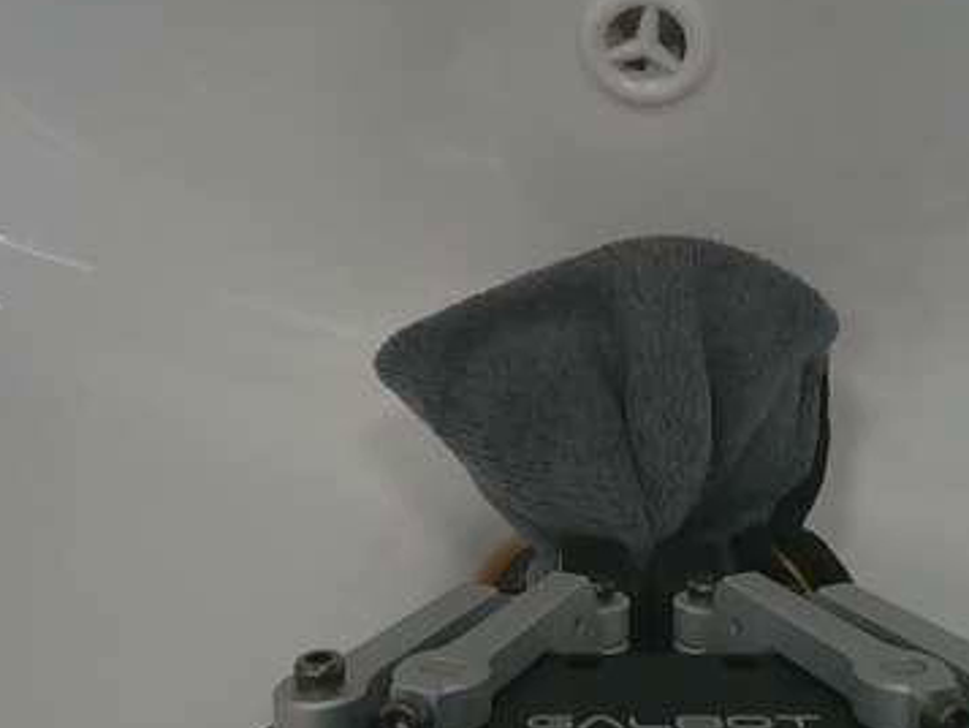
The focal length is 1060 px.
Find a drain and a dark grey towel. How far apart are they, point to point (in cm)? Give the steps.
Drain: at (641, 39), depth ≈ 22.0 cm
Dark grey towel: at (671, 389), depth ≈ 18.0 cm
Offset in the image plane ≈ 7.0 cm
Depth offset = 22.0 − 18.0 = 4.0 cm
Distance = √(offset in the image plane² + depth offset²) = √(7.0² + 4.0²) = 8.1 cm
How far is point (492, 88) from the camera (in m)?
0.232
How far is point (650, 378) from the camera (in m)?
0.180
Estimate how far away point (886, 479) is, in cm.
24.0
